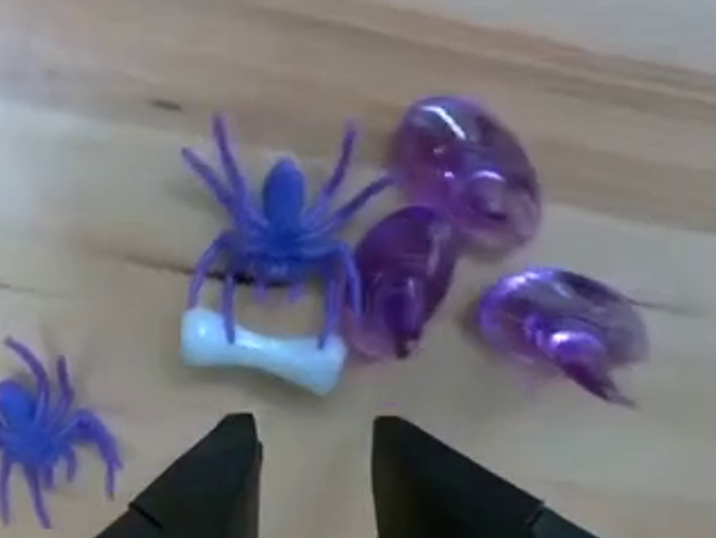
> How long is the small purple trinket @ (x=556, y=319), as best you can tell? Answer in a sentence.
The actual length of the small purple trinket @ (x=556, y=319) is close to 2.5 centimeters.
